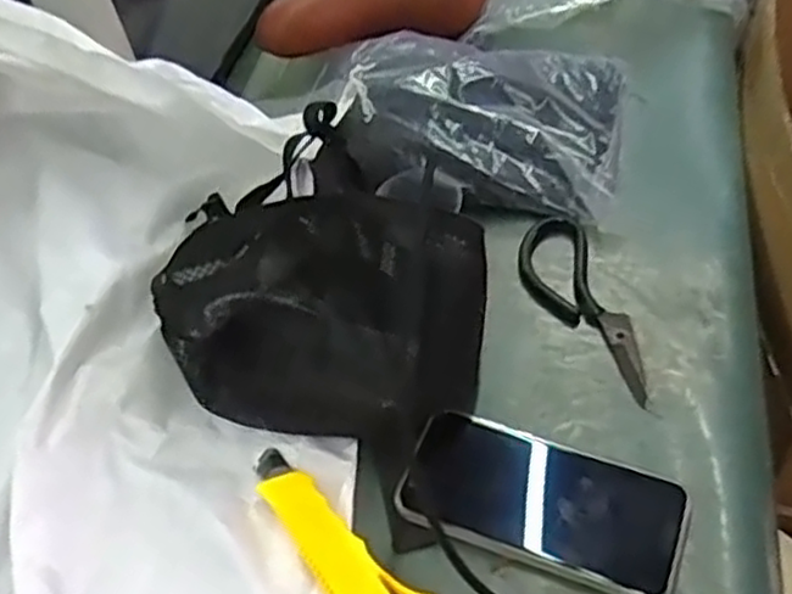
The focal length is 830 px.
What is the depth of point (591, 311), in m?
0.575
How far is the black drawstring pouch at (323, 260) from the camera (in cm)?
53.8
